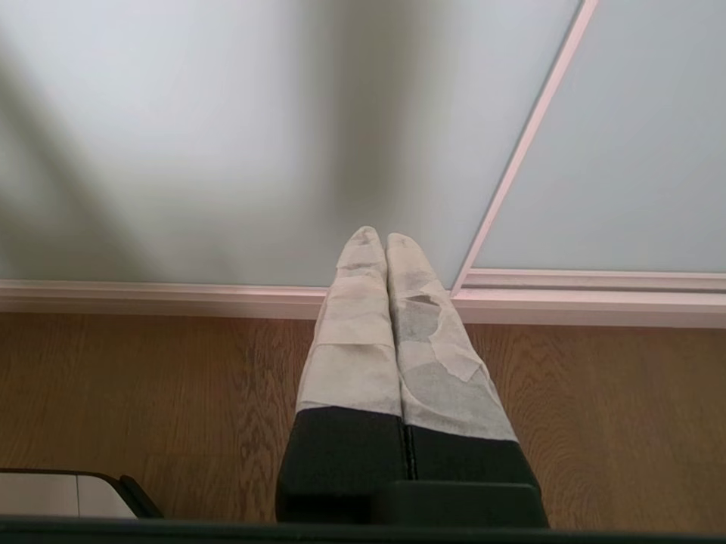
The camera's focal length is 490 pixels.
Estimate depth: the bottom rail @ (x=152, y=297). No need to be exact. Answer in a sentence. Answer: The estimated depth of the bottom rail @ (x=152, y=297) from the camera is 77 centimeters.
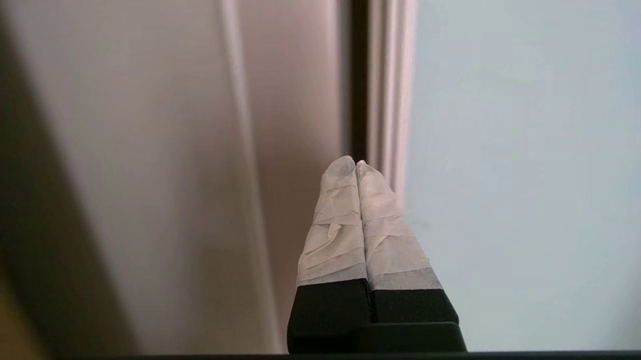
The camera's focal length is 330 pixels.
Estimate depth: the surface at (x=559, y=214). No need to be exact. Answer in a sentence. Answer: The estimated depth of the surface at (x=559, y=214) from the camera is 22 centimeters.
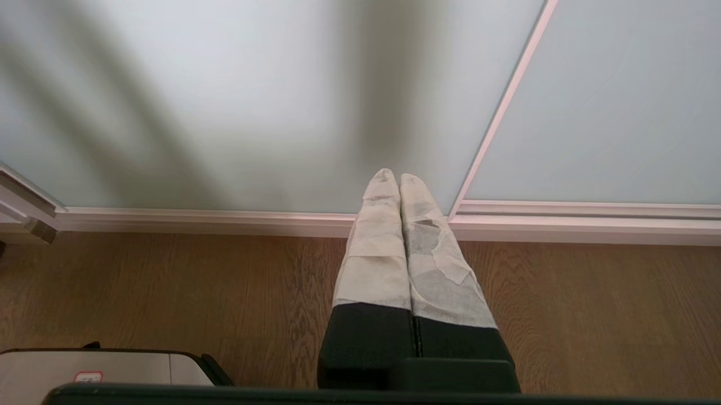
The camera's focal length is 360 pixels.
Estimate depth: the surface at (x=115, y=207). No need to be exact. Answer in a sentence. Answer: The estimated depth of the surface at (x=115, y=207) from the camera is 78 centimeters.
